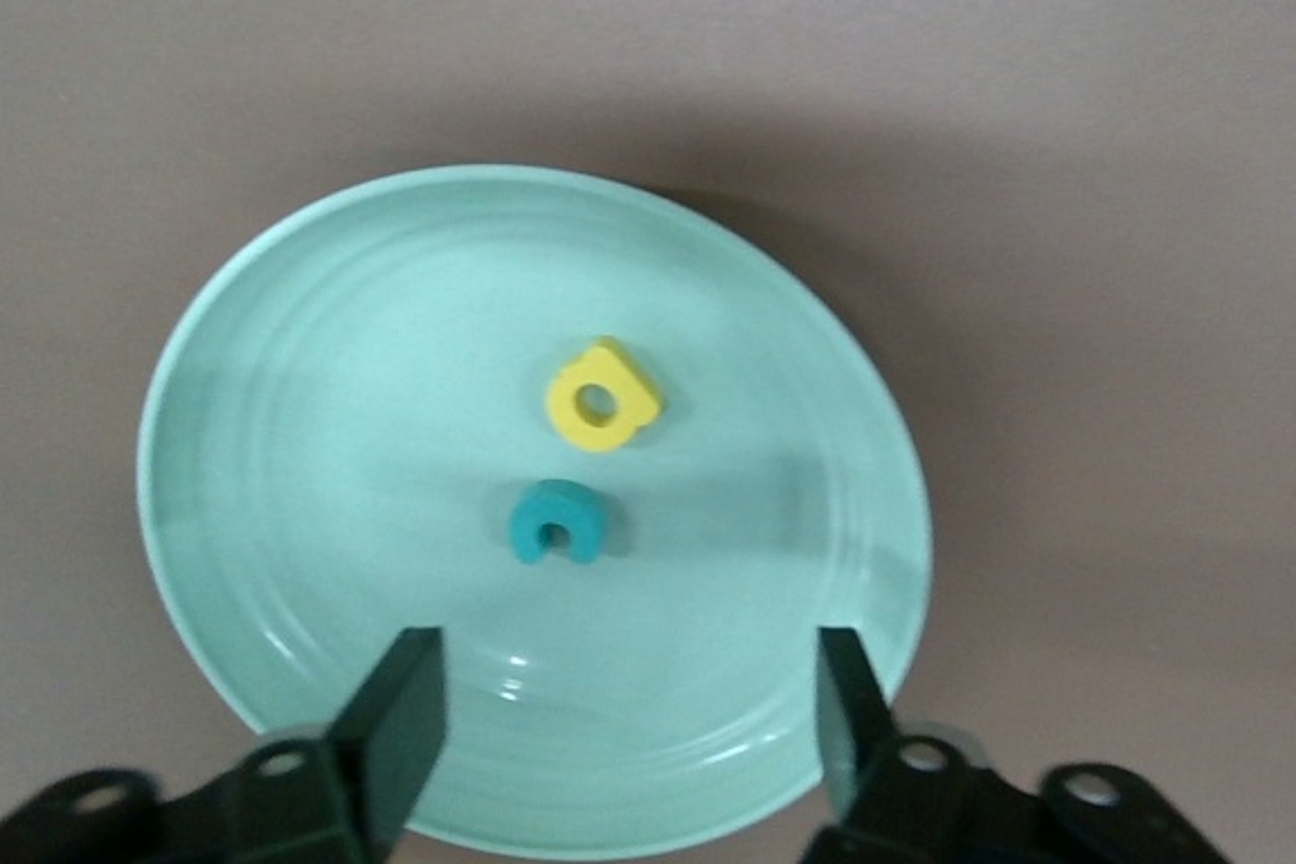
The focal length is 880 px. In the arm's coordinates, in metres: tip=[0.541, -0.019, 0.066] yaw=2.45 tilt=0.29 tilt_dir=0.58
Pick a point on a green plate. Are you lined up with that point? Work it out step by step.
Green plate: pixel (345, 442)
Where the gripper would land: (667, 477)
Offset right in the picture ~ -0.085 m
Offset up in the picture ~ 0.009 m
Picture right, in the arm's axes = (cos(yaw), sin(yaw)) = (cos(2.45), sin(2.45)) = (-0.770, 0.638)
Picture up, in the arm's axes = (-sin(yaw), cos(yaw)) = (-0.638, -0.770)
Move = offset right * picture right + offset up * picture up = -0.085 * (-0.770, 0.638) + 0.009 * (-0.638, -0.770) = (0.060, -0.061) m
Goal = tip + move = (0.541, -0.019) + (0.060, -0.061) = (0.601, -0.080) m
Distance to move = sqrt(0.060**2 + (-0.061)**2) = 0.086 m
Lined up (within 0.02 m)? 0.086 >= 0.02, so no
